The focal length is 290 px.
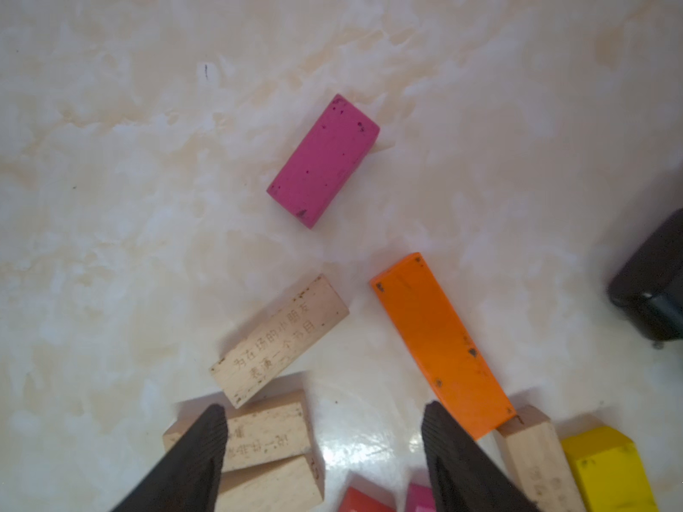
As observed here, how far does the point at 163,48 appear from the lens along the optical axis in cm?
16.1

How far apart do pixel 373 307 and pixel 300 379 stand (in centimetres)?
5.6

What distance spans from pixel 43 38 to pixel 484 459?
0.285 m

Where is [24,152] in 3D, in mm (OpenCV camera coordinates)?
(-189, -58, 157)

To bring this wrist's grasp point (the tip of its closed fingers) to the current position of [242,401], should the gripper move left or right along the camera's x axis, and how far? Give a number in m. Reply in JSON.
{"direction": "left", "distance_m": 0.045}

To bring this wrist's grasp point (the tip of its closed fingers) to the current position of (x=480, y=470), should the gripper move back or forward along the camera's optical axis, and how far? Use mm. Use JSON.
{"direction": "back", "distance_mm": 26}

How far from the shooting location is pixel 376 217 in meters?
0.162

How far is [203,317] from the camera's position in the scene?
6.25 inches

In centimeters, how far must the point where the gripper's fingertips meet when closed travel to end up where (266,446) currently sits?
7.2

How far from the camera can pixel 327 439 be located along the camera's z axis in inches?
6.28

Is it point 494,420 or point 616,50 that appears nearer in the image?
point 494,420

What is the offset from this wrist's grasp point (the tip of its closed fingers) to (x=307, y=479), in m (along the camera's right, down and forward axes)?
(-0.011, 0.056, 0.051)

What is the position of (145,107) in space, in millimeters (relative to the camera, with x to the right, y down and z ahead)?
(-115, -81, 160)

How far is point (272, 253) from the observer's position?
161 mm

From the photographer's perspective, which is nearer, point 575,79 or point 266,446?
point 266,446

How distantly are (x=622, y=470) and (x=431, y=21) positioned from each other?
0.235 meters

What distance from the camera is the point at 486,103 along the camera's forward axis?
166 millimetres

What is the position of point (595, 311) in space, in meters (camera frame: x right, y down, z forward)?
(0.135, 0.028, 0.165)

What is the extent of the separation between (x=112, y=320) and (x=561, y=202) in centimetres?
25.9

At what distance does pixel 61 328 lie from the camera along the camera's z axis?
156 millimetres

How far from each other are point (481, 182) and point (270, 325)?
13.5 cm

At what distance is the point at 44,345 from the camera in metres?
0.155

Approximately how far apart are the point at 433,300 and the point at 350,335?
0.157ft

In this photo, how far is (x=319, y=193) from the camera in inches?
5.78
